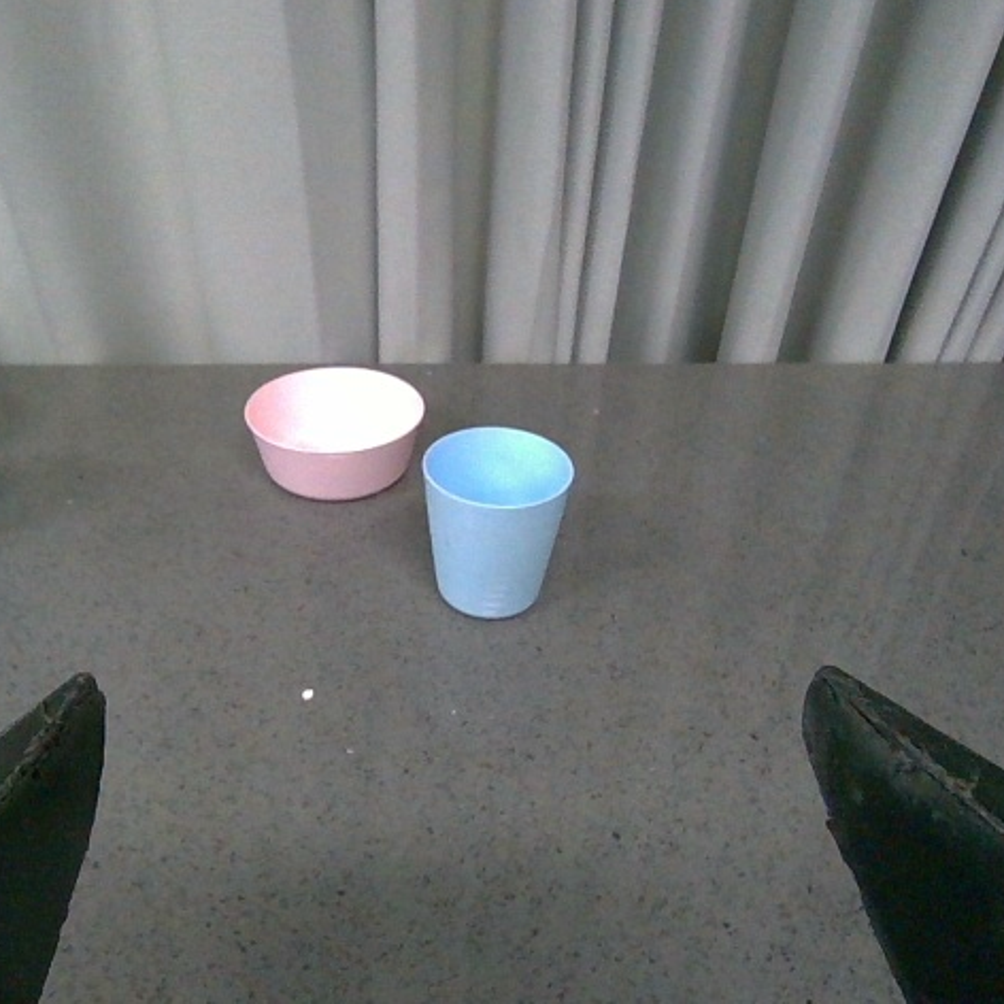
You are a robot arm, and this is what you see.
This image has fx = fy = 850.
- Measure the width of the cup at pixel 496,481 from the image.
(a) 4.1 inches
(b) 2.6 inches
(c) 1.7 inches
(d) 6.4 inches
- (b) 2.6 inches
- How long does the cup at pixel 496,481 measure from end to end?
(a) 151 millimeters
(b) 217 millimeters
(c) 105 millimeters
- (c) 105 millimeters
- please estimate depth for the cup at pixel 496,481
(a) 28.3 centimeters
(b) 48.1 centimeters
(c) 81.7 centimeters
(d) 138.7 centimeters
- (b) 48.1 centimeters
